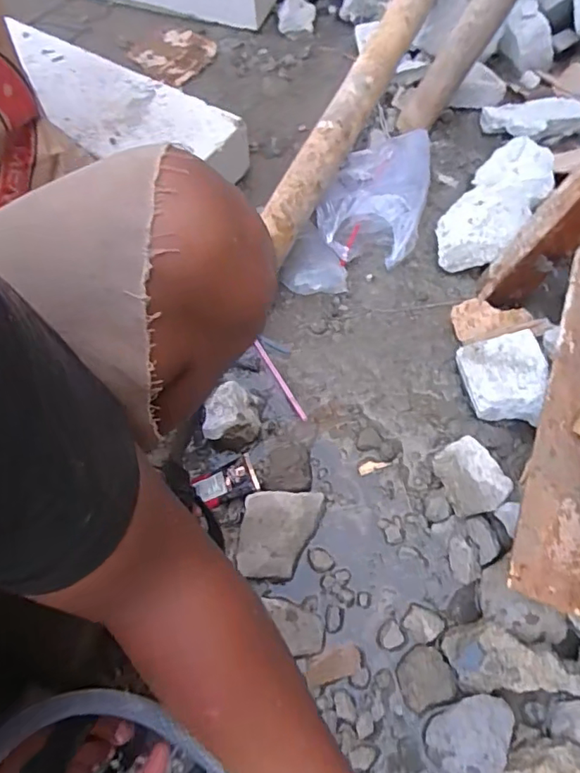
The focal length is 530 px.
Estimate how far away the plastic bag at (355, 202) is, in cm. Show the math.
Edge pixels: (424, 130), (324, 293)
Physical span ≈ 30.1 cm
Span in pixels = sqrt((424 - 324)^2 + (293 - 130)^2) = 191 px
Depth = focal length * physical span / span in pixels = 530 * 30.1 / 191 = 83.5 cm
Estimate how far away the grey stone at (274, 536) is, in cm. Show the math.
Edge pixels: (278, 491), (278, 581)
Physical span ≈ 10.5 cm
Span in pixels = 581 - 491 = 90 px
Depth = focal length * physical span / span in pixels = 530 * 10.5 / 90 = 61.8 cm
